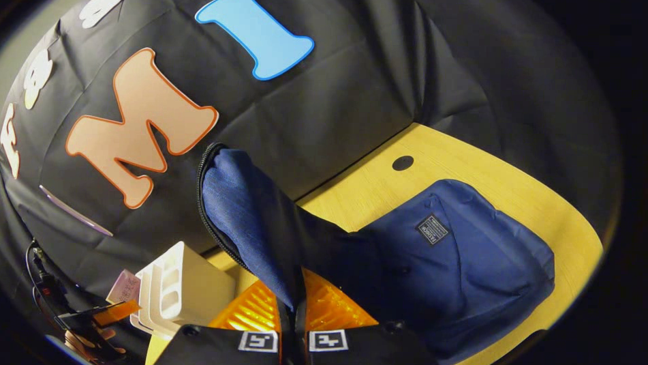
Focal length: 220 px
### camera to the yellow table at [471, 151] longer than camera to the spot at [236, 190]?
Yep

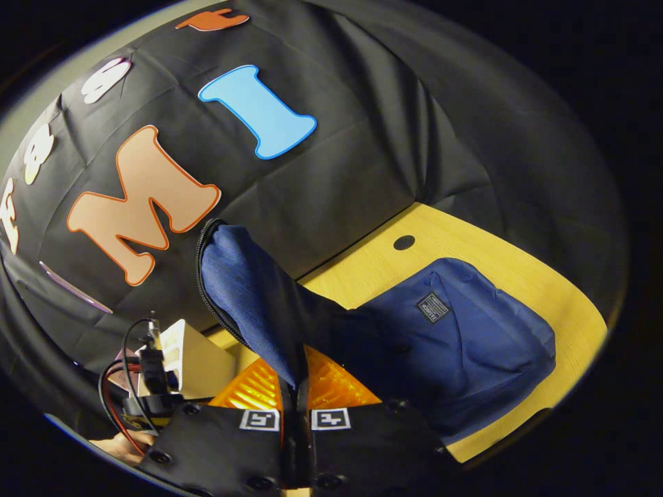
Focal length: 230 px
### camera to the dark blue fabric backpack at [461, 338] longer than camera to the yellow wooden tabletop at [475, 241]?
Nope

